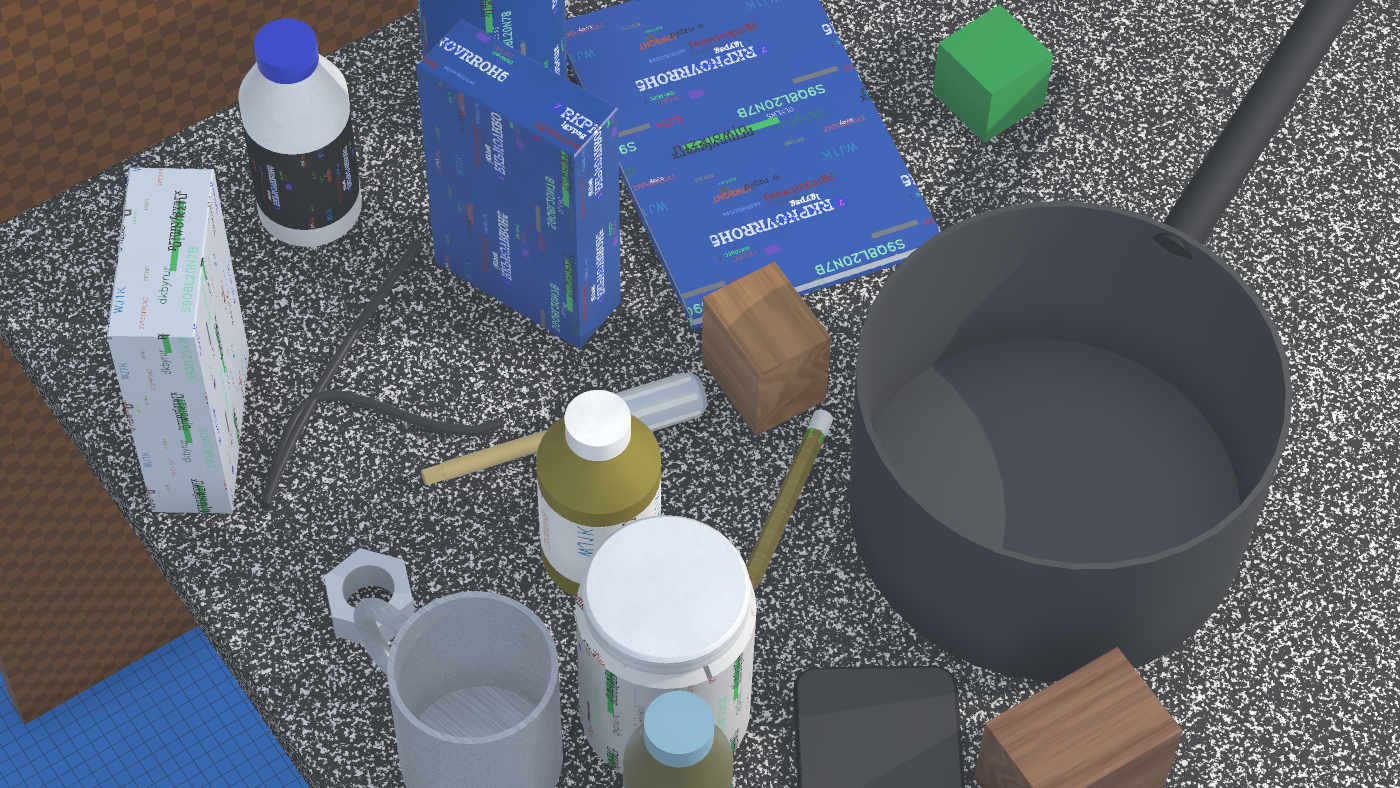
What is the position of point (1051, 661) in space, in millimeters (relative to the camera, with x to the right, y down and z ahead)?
(164, 125, 1504)

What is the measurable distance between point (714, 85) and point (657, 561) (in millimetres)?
367

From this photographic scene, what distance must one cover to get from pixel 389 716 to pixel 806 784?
0.198m

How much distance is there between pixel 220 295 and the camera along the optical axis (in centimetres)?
150.9

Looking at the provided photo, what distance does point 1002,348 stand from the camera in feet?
5.306

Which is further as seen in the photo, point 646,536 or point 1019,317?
point 1019,317

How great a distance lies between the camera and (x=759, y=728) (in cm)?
150.8

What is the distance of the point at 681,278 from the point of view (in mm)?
1629

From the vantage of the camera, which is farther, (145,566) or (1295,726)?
(145,566)

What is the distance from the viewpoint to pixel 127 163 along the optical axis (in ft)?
5.495

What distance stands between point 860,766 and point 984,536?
0.140 metres

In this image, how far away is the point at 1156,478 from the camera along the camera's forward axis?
1579mm

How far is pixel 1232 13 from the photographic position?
1.739m

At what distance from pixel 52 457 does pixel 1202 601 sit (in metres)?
0.983

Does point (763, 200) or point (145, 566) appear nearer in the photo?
point (763, 200)

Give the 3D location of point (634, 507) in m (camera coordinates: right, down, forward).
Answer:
(-0.030, 0.052, 1.477)

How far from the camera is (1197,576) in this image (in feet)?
4.815
